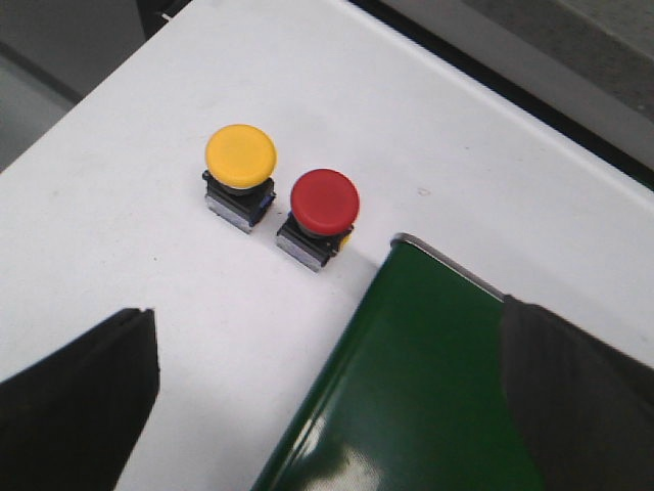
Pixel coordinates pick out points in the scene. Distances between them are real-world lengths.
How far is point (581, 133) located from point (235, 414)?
0.334 meters

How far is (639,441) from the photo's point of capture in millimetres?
66

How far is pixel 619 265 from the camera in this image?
1.203 ft

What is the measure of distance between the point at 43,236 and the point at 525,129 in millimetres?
352

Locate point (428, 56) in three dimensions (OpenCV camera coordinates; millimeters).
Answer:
(82, -136, 412)

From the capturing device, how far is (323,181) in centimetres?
27.1

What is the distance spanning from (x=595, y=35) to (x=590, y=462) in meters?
0.324

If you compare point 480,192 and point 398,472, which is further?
point 480,192

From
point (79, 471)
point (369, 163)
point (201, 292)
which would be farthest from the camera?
point (369, 163)

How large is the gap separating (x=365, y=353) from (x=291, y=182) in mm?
144

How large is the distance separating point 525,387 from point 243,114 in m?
0.304

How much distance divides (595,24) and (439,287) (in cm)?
20.3

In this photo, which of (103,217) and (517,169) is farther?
(517,169)

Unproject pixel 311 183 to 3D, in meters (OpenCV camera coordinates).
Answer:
(-0.009, -0.021, 0.269)

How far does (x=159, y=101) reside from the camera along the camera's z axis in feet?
1.164

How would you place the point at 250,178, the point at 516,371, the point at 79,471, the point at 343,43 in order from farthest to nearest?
the point at 343,43, the point at 250,178, the point at 516,371, the point at 79,471

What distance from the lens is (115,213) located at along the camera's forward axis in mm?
320

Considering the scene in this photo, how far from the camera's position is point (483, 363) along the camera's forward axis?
0.837 ft

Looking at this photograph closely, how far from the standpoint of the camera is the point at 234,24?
0.391 metres

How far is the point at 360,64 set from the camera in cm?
39.7

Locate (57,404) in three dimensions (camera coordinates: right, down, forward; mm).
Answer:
(-37, 25, 68)

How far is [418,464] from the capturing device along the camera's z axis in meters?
0.233

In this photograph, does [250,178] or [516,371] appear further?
[250,178]
